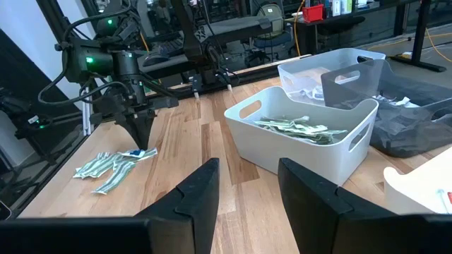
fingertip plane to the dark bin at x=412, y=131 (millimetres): 199
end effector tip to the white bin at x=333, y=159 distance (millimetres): 188
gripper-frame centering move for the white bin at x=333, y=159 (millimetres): right by 108, then down by 71
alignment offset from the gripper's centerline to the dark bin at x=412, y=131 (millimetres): right by 243, then down by 61
